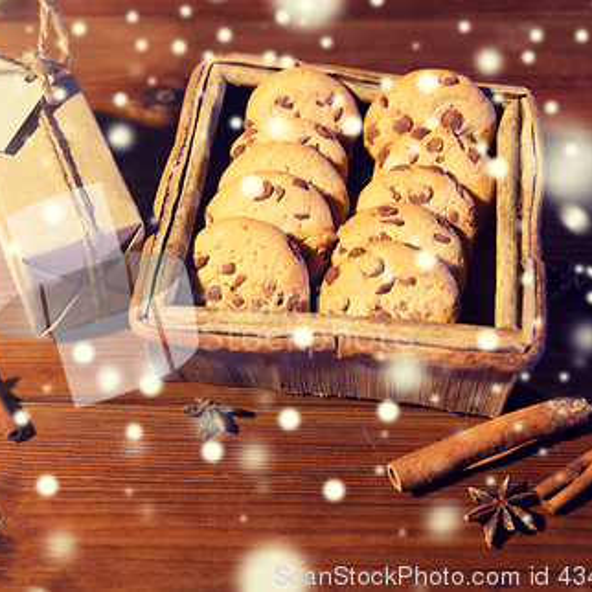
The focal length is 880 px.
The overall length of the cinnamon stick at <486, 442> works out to 9.9 cm.
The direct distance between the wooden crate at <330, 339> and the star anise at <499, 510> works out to 11.3 cm.
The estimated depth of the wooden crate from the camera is 38.1 cm.
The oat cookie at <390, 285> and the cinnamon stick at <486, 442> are 8.8 cm apart.
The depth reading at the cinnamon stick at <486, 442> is 41.0 cm.
